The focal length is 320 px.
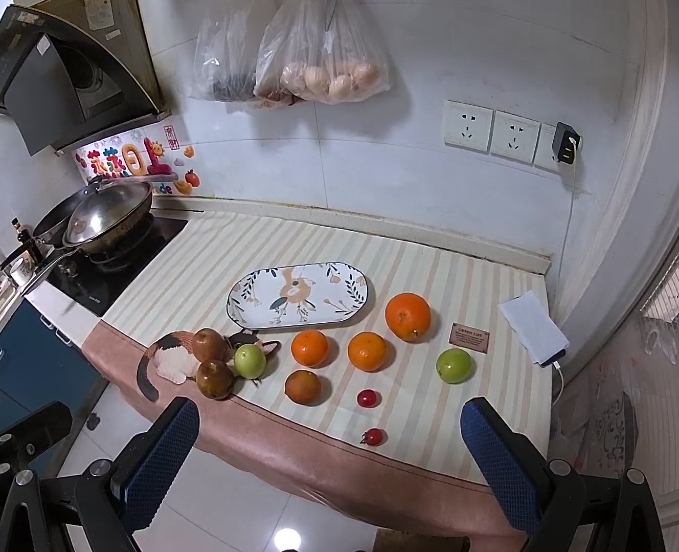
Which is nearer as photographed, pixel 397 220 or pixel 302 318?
pixel 302 318

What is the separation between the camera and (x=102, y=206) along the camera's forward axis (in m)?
0.677

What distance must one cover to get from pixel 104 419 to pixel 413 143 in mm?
1801

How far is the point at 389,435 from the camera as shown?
42.0 centimetres

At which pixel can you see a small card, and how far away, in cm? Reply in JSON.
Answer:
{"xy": [469, 338], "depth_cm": 53.2}

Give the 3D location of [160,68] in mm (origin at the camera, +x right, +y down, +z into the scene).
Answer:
(-460, -569, 603)

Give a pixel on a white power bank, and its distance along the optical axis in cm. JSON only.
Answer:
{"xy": [534, 334], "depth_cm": 50.8}

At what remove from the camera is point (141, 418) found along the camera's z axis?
120.3 centimetres

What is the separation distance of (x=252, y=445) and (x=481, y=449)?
0.423 metres

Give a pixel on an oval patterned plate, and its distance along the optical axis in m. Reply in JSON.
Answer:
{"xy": [300, 293], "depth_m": 0.633}

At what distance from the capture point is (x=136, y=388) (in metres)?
0.494

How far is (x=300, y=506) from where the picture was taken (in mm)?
940

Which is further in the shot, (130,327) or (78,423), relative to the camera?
(78,423)

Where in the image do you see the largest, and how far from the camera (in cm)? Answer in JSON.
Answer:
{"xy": [407, 316], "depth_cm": 50.1}

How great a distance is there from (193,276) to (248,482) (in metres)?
0.859

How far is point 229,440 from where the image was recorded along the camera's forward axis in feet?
1.392

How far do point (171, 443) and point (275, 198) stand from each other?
78.4cm

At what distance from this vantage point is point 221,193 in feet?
2.861

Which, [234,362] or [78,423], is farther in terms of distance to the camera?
[78,423]

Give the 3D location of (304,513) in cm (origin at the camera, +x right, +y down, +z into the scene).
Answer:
(-12.3, 86.9, 92.0)

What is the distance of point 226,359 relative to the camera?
535 mm
